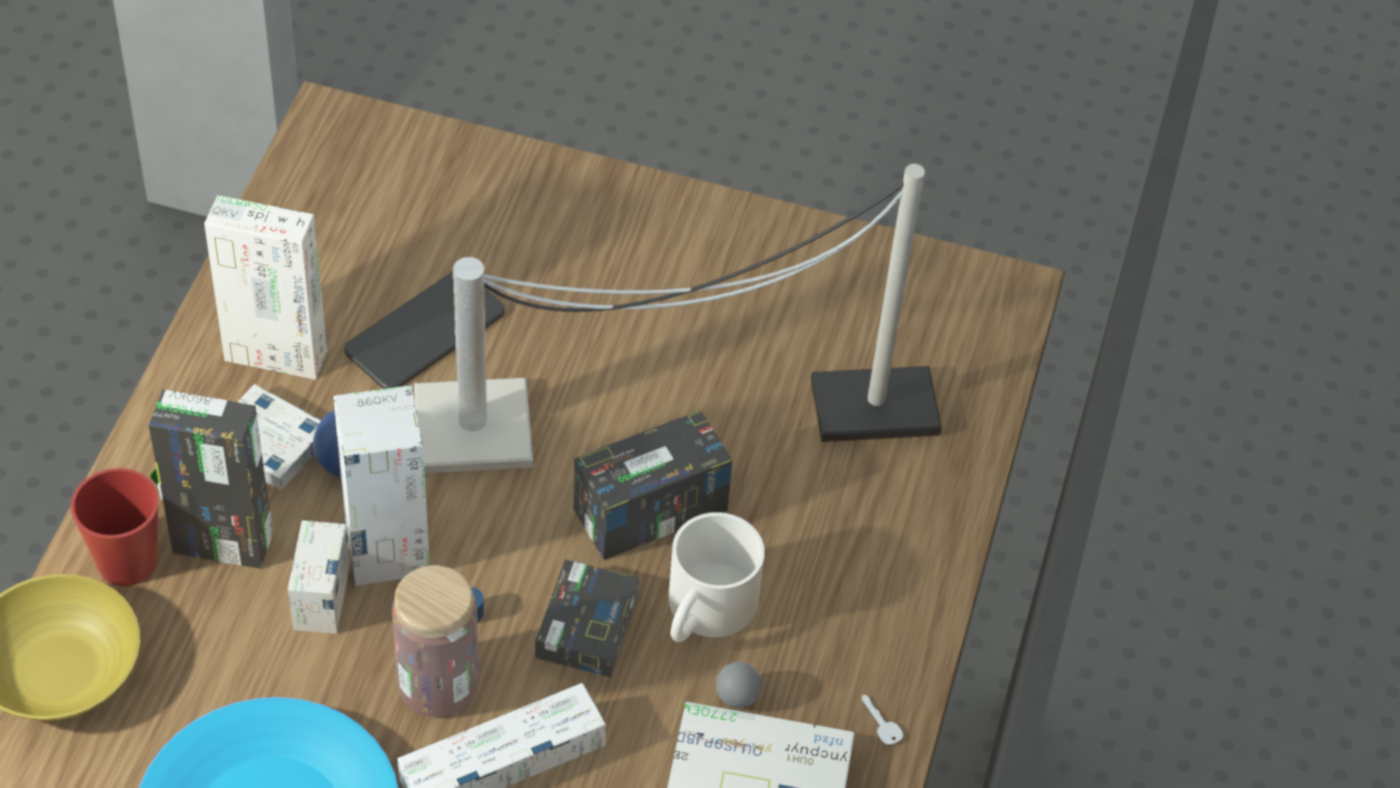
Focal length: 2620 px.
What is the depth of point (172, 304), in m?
3.572
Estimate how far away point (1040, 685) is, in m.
1.846
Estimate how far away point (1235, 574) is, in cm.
338.5
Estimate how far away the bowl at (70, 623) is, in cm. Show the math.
True size ≈ 12.9 cm
Endpoints: (70, 574), (70, 716)
Size in the image = 716 − 574 = 142 px
Distance from the camera = focal length × true size ÷ size in the image = 2620 × 12.9 ÷ 142 = 238.0 cm
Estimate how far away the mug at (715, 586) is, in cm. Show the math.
True size ≈ 11.0 cm
Endpoints: (712, 636), (720, 513)
Size in the image = √((720 − 712)² + (636 − 513)²) = 123 px
Distance from the camera = focal length × true size ÷ size in the image = 2620 × 11.0 ÷ 123 = 234.3 cm
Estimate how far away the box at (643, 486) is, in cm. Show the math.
True size ≈ 15.0 cm
Endpoints: (576, 514), (727, 453)
Size in the image = √((727 − 576)² + (514 − 453)²) = 163 px
Distance from the camera = focal length × true size ÷ size in the image = 2620 × 15.0 ÷ 163 = 241.1 cm
